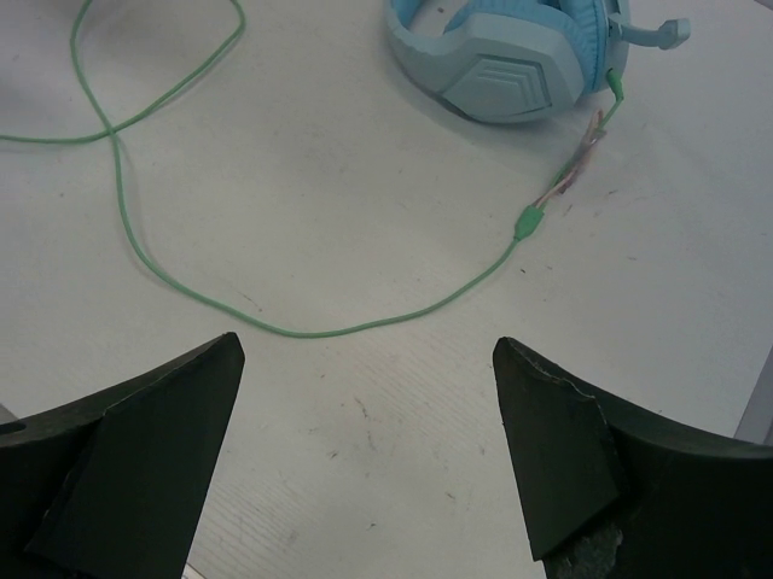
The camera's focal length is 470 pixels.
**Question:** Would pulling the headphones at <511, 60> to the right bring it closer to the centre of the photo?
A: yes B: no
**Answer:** B

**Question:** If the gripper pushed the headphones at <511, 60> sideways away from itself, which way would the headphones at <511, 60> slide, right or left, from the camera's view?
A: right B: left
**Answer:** A

